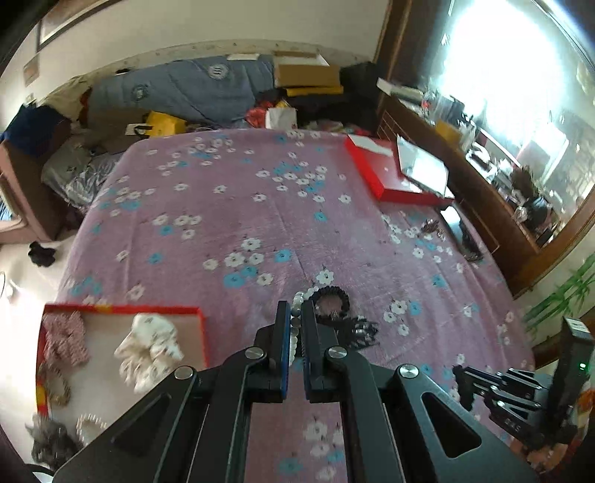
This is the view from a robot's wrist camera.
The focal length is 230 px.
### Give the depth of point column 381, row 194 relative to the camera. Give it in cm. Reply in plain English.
The z-distance from the camera to point column 381, row 194 is 43.6 centimetres.

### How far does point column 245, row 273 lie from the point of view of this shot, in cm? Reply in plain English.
The camera sees point column 245, row 273 at a depth of 30.5 centimetres.

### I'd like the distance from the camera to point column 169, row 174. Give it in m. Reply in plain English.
Point column 169, row 174 has a depth from the camera of 0.407 metres.

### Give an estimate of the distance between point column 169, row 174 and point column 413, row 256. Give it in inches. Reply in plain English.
The actual distance between point column 169, row 174 and point column 413, row 256 is close to 19.8 inches.

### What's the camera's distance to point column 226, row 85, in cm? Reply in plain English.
Point column 226, row 85 lies at roughly 112.7 centimetres from the camera.

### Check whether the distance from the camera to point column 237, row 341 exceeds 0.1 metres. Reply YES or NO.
YES

